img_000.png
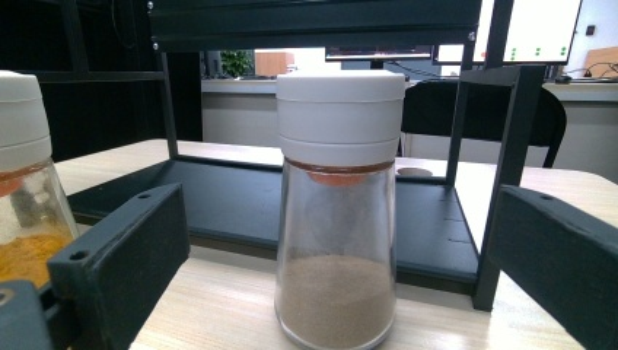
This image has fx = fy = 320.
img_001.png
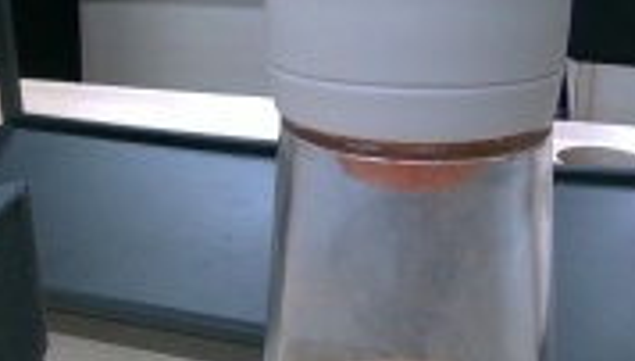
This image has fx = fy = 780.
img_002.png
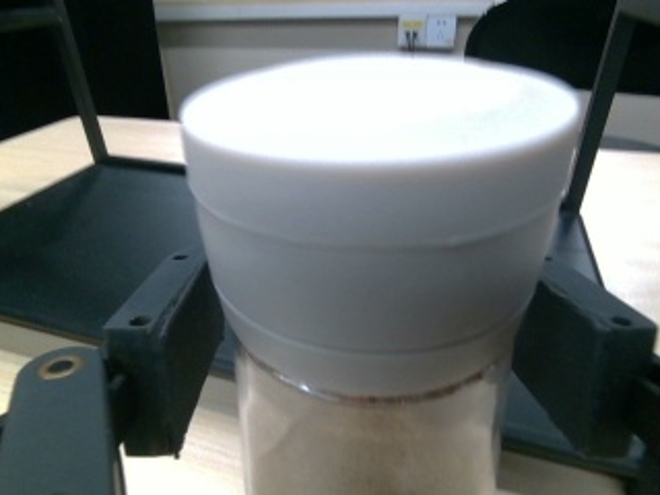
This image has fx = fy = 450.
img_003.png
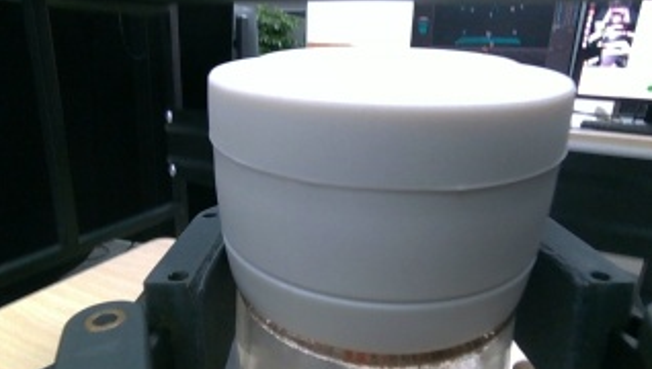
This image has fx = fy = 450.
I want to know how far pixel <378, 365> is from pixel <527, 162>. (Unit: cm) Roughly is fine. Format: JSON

{"answer_cm": 4}

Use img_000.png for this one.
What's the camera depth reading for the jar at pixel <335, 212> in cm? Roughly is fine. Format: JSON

{"answer_cm": 14}

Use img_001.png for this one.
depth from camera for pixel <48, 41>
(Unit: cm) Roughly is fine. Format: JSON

{"answer_cm": 158}

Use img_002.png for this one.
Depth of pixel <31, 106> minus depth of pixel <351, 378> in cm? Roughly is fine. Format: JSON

{"answer_cm": 133}

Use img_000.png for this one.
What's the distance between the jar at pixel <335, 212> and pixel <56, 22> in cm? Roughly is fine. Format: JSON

{"answer_cm": 159}

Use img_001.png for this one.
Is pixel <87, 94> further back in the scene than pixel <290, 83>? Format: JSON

{"answer": true}

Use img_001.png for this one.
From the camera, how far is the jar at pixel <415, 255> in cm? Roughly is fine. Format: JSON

{"answer_cm": 14}

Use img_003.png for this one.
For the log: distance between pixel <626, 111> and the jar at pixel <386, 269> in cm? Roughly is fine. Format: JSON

{"answer_cm": 188}

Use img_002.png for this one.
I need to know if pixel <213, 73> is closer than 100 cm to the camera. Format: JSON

{"answer": false}

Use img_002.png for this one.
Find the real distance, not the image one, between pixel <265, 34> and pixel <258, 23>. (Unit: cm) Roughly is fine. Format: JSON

{"answer_cm": 4}

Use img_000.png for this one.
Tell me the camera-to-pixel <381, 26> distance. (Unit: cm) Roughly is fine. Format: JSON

{"answer_cm": 35}

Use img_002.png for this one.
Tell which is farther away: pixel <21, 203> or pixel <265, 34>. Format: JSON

{"answer": "pixel <265, 34>"}

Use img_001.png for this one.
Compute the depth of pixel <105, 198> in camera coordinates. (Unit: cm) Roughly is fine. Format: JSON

{"answer_cm": 38}

